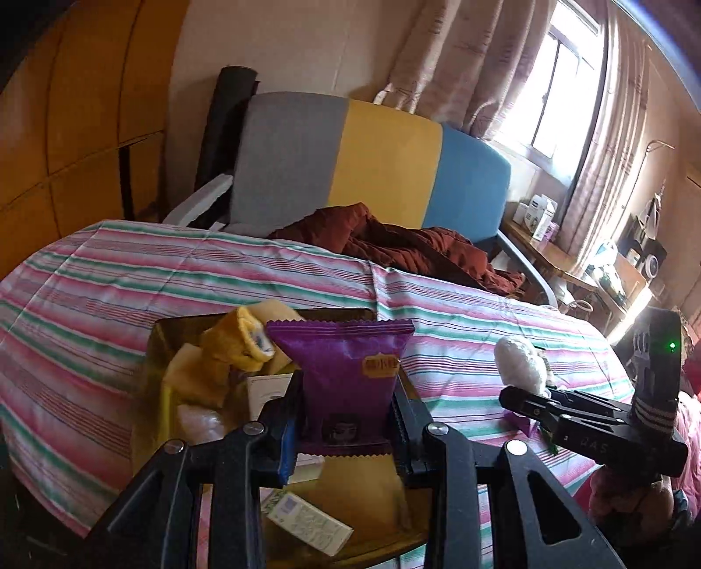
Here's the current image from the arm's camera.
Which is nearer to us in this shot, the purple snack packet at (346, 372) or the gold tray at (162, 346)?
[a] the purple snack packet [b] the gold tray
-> a
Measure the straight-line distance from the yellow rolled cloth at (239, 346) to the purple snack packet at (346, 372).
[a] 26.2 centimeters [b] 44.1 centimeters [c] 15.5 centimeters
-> c
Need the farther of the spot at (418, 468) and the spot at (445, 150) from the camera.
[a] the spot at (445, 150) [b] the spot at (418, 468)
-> a
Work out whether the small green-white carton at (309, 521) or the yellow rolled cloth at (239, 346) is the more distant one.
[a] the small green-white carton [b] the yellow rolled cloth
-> b
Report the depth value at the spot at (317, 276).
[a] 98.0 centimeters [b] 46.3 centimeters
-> b
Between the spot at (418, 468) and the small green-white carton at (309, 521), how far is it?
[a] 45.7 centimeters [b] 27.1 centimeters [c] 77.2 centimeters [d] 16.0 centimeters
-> d
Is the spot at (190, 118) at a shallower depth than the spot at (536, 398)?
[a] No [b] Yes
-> a
